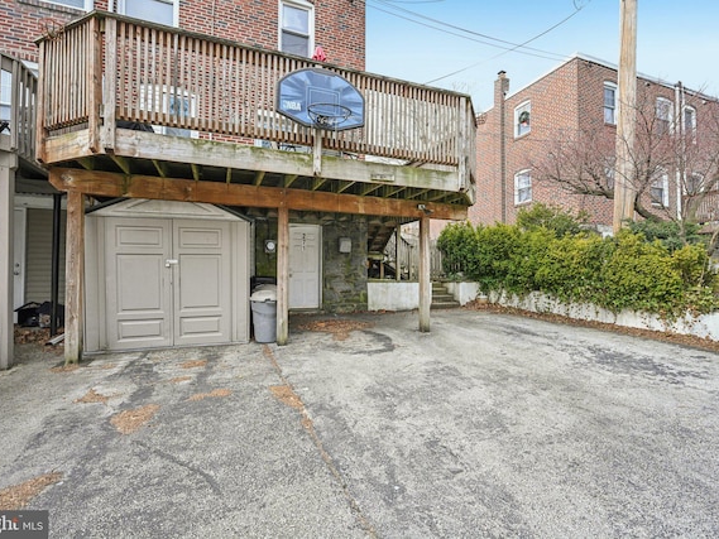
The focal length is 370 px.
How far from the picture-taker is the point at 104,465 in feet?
8.12

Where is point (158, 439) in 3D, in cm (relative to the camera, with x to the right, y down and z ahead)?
(-153, 130, 281)

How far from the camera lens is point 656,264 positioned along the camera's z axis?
6510 mm

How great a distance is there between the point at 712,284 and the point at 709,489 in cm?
581

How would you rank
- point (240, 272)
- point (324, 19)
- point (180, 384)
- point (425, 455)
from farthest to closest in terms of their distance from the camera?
point (324, 19)
point (240, 272)
point (180, 384)
point (425, 455)

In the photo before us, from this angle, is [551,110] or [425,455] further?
[551,110]

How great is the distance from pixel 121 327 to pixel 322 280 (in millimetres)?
4479

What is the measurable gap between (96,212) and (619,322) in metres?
9.29

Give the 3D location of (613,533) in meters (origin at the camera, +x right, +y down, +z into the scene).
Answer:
(1.29, 1.34, 1.84)

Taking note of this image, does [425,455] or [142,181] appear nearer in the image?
[425,455]

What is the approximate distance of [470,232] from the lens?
10839 millimetres

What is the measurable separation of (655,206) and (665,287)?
25.2ft

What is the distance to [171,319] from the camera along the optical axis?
5.40m

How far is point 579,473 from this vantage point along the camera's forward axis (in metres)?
2.35

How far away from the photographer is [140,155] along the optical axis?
4032mm

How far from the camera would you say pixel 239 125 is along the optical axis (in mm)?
4339

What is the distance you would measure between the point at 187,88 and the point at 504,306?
28.8 feet

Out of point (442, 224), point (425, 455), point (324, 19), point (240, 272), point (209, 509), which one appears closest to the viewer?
point (209, 509)

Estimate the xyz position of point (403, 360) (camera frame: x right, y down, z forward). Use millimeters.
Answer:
(601, 1233, 4960)

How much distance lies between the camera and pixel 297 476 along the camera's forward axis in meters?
2.32

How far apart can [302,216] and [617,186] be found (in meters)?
7.27

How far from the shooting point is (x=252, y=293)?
623cm
